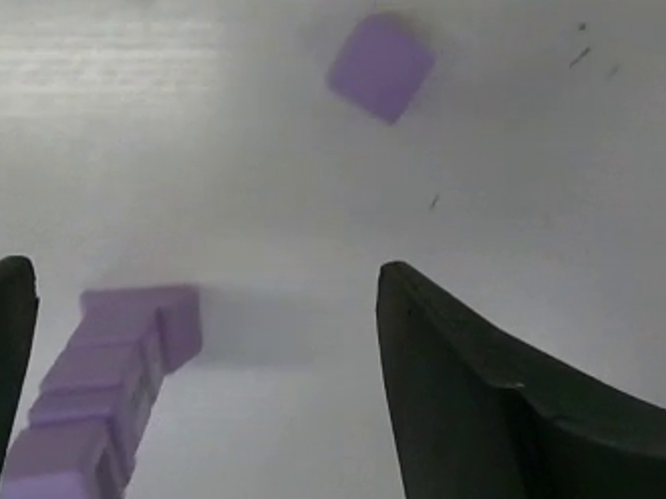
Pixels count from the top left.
From the lens, point (x=288, y=85) is about 32.0 cm away.
The vector from point (x=508, y=65) to point (x=212, y=260) has a length of 14.6 cm.
In this photo, of point (x=576, y=375) and point (x=417, y=109), the more distant one is point (x=417, y=109).
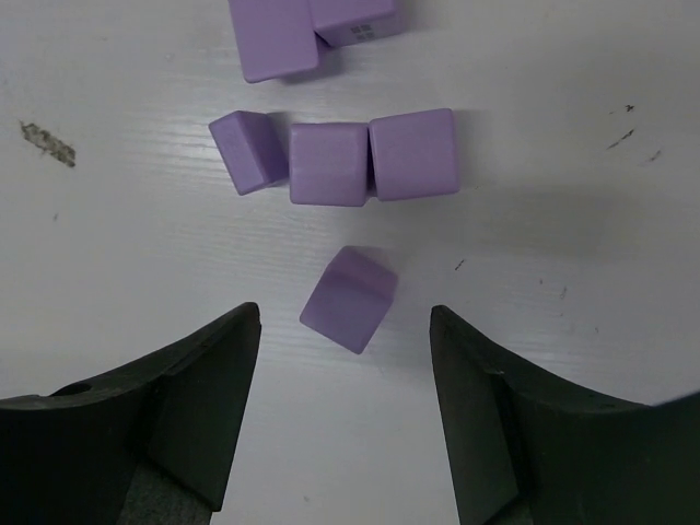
From the lens, point (x=661, y=481) is about 4.0 cm away.
The vector from point (x=547, y=267) to point (x=486, y=150) has a length of 5.7 cm.
In this photo, of point (x=491, y=376) and point (x=547, y=267), the more distant one is point (x=547, y=267).
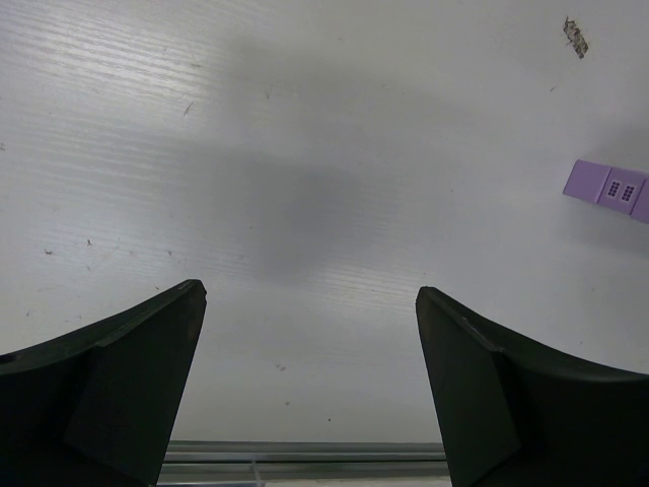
From the lens, point (x=492, y=376) is about 8.5 cm away.
The vector from point (x=218, y=451) to point (x=263, y=144) has a length of 27.3 cm.
In this photo, of point (x=512, y=446) and point (x=263, y=144), the more distant one is point (x=263, y=144).
